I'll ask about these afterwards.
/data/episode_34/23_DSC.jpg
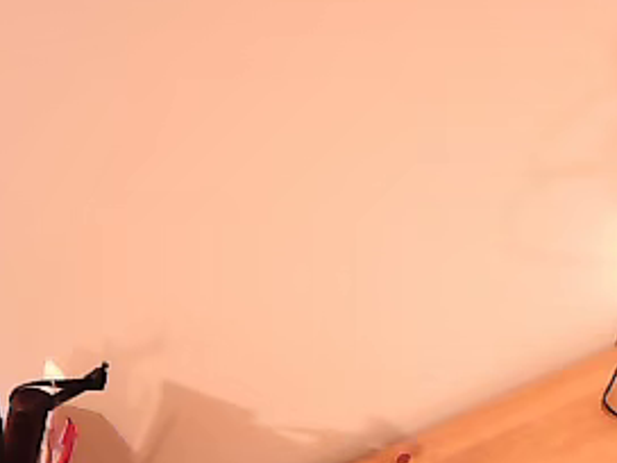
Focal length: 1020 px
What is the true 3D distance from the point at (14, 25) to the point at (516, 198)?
approx. 38.6 centimetres
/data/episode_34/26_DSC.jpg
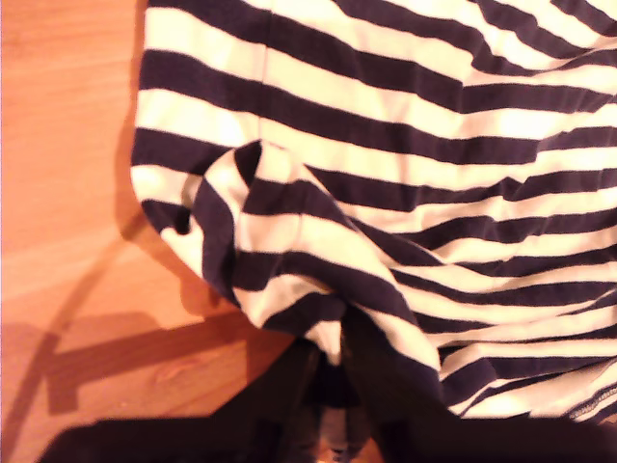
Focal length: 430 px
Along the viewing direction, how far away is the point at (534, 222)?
approx. 18.5 centimetres
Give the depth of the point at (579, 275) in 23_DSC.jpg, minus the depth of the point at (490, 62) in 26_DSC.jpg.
70.4 centimetres
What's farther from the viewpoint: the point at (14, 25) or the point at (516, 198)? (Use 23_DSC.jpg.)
the point at (516, 198)
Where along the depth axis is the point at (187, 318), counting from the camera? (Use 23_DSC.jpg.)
approx. 80.2 centimetres
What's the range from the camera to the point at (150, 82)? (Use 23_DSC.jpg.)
approx. 71.4 centimetres
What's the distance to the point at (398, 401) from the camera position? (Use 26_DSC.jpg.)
approx. 8.3 centimetres
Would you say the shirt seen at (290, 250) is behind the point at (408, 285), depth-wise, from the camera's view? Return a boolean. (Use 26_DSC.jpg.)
false
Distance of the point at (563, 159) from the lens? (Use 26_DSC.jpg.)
approx. 19.3 centimetres
